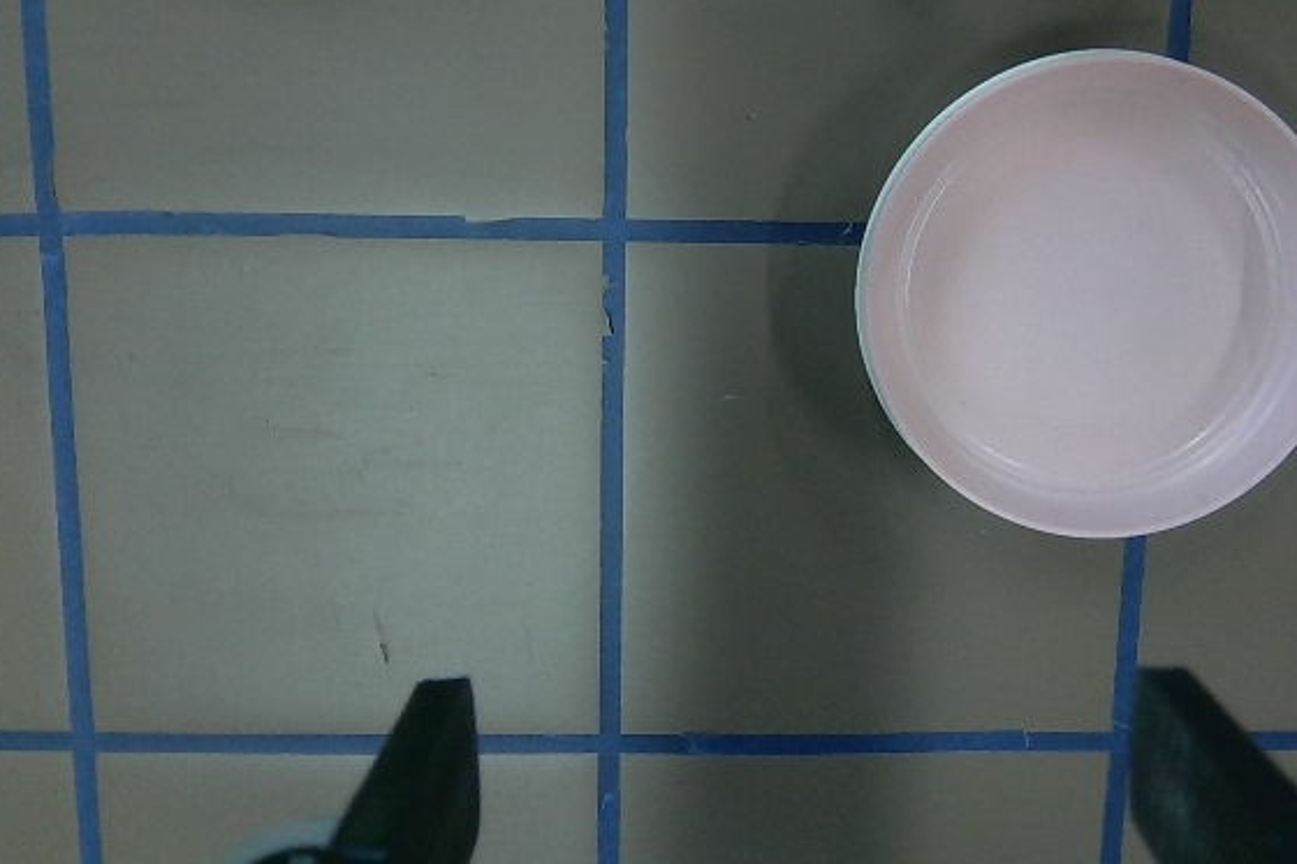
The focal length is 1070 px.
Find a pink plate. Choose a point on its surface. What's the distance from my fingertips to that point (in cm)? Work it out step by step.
Where the fingertips would meet: at (795, 697), depth ≈ 16.0 cm
Pink plate: at (1105, 274), depth ≈ 47.1 cm
Forward = object depth - fingertip depth = 47.1 - 16.0 = 31.1 cm
Right of the fingertips ≈ 16.0 cm
Down from the fingertips ≈ -7.4 cm
Straight-line distance = sqrt(forward^2 + right^2 + down^2) = sqrt(31.1^2 + 16.0^2 + (-7.4)^2) = 35.7 cm
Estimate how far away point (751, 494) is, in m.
0.486
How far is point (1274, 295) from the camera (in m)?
0.464
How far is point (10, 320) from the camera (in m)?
0.462
